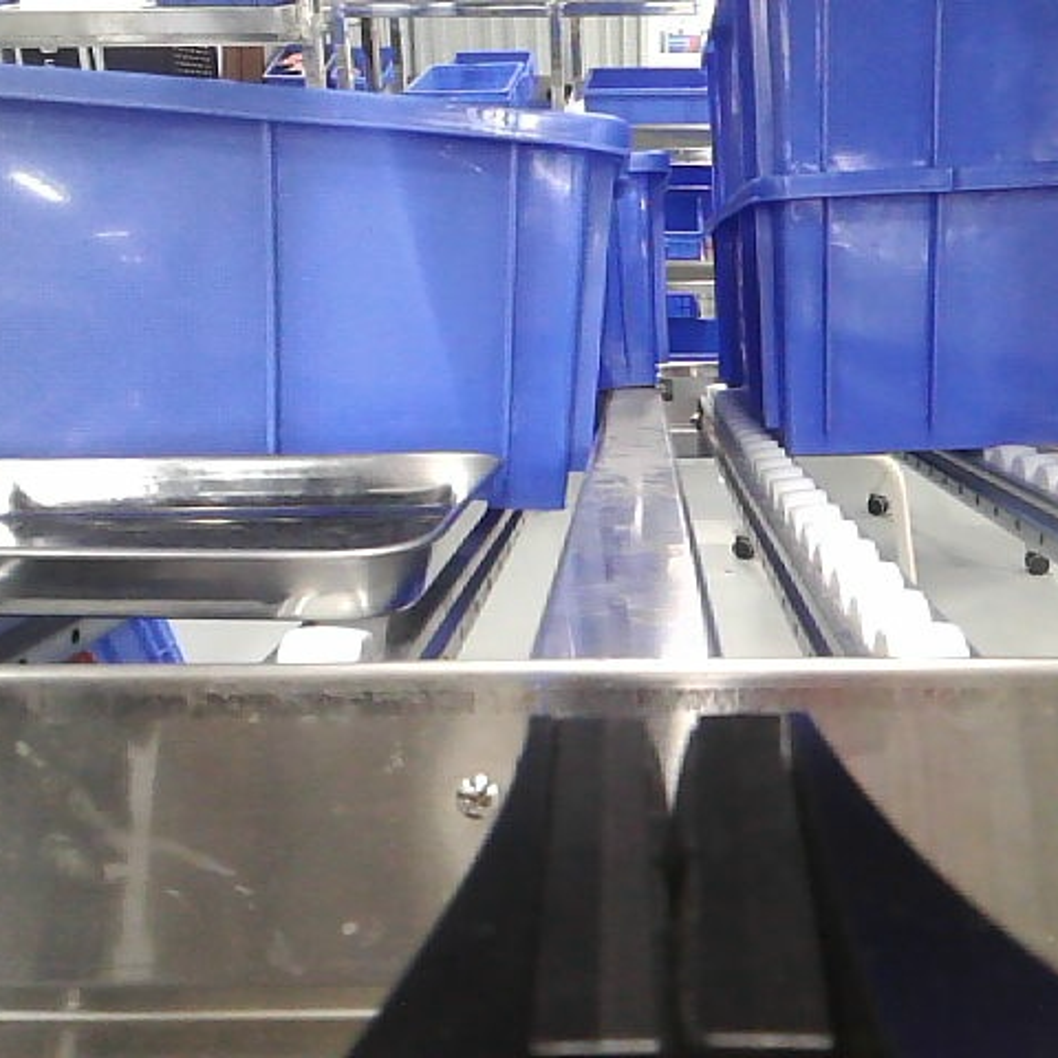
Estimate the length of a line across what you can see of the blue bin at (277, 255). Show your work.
Actual size ≈ 15.1 cm
Endpoints: (261, 453), (292, 90)
Apparent size = sqrt((292 - 261)^2 + (453 - 90)^2) = 364 px
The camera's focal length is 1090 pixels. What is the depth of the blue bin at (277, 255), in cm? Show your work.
Depth = focal length * actual size / apparent size = 1090 * 15.1 / 364 = 45.2 cm
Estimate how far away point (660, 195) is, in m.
1.064
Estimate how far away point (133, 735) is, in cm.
21.7
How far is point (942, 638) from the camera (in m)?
0.338
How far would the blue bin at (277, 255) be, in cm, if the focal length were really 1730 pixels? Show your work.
Depth = focal length * actual size / apparent size = 1730 * 15.1 / 364 = 71.8 cm
